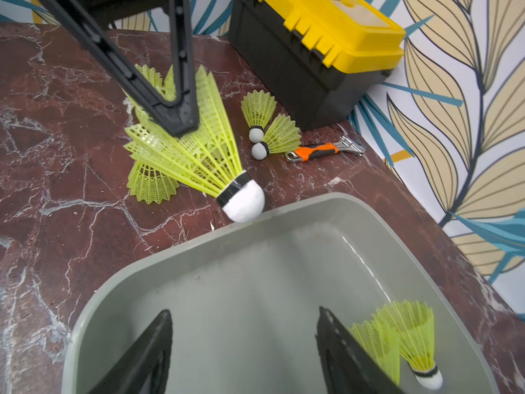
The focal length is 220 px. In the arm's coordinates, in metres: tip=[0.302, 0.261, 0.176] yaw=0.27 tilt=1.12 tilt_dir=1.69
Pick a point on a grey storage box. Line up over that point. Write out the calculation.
Grey storage box: at (97, 296)
Going straight down, the gripper lands at: (195, 348)
Gap right in the image ≈ -0.084 m
Gap up in the image ≈ 0.025 m
Image right, in the arm's axes = (cos(yaw), sin(yaw)) = (cos(0.27), sin(0.27)) = (0.964, 0.267)
Image up, in the arm's axes = (-sin(yaw), cos(yaw)) = (-0.267, 0.964)
Move = gap right × image right + gap up × image up = -0.084 × (0.964, 0.267) + 0.025 × (-0.267, 0.964) = (-0.088, 0.002) m
Goal = tip + move = (0.302, 0.261) + (-0.088, 0.002) = (0.214, 0.263) m
Distance to move = √((-0.088)² + 0.002²) = 0.088 m
Lined up before the move (within 0.02 m)? 0.088 ≥ 0.02, so no
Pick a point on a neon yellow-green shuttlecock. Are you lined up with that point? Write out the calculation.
Neon yellow-green shuttlecock: at (207, 153)
Going straight down, the gripper lands at: (195, 348)
Gap right in the image ≈ -0.026 m, ignoring height (the point only appears right of the landing spot because of the viewpoint)
Gap up in the image ≈ 0.074 m
Image right, in the arm's axes = (cos(yaw), sin(yaw)) = (cos(0.27), sin(0.27)) = (0.964, 0.267)
Image up, in the arm's axes = (-sin(yaw), cos(yaw)) = (-0.267, 0.964)
Move = gap right × image right + gap up × image up = -0.026 × (0.964, 0.267) + 0.074 × (-0.267, 0.964) = (-0.045, 0.064) m
Goal = tip + move = (0.302, 0.261) + (-0.045, 0.064) = (0.257, 0.325) m
Distance to move = √((-0.045)² + 0.064²) = 0.078 m
Lined up (within 0.02 m)? 0.078 ≥ 0.02, so no
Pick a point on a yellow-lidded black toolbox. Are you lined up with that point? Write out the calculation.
Yellow-lidded black toolbox: at (316, 44)
Going straight down, the gripper lands at: (195, 348)
Gap right in the image ≈ 0.118 m
Gap up in the image ≈ 0.370 m
Image right, in the arm's axes = (cos(yaw), sin(yaw)) = (cos(0.27), sin(0.27)) = (0.964, 0.267)
Image up, in the arm's axes = (-sin(yaw), cos(yaw)) = (-0.267, 0.964)
Move = gap right × image right + gap up × image up = 0.118 × (0.964, 0.267) + 0.370 × (-0.267, 0.964) = (0.015, 0.388) m
Goal = tip + move = (0.302, 0.261) + (0.015, 0.388) = (0.317, 0.649) m
Distance to move = √(0.015² + 0.388²) = 0.388 m
Lined up (within 0.02 m)? 0.388 ≥ 0.02, so no
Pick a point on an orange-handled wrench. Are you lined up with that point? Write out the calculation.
Orange-handled wrench: at (319, 152)
Going straight down, the gripper lands at: (195, 348)
Gap right in the image ≈ 0.188 m
Gap up in the image ≈ 0.292 m
Image right, in the arm's axes = (cos(yaw), sin(yaw)) = (cos(0.27), sin(0.27)) = (0.964, 0.267)
Image up, in the arm's axes = (-sin(yaw), cos(yaw)) = (-0.267, 0.964)
Move = gap right × image right + gap up × image up = 0.188 × (0.964, 0.267) + 0.292 × (-0.267, 0.964) = (0.103, 0.332) m
Goal = tip + move = (0.302, 0.261) + (0.103, 0.332) = (0.405, 0.593) m
Distance to move = √(0.103² + 0.332²) = 0.348 m
Lined up (within 0.02 m)? 0.348 ≥ 0.02, so no
